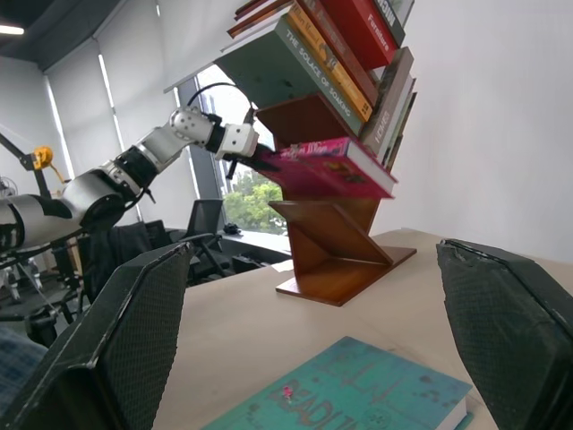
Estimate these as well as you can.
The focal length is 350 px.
How far do you reckon the point at 78,325 is from the point at 336,81 (mm)? Leave out the unit. 529
Verify: the point at 366,227 has smaller depth from the camera than the point at 131,299. Yes or no? No
Let me know the depth of the point at 543,275. [mm] Leave out the unit. 69
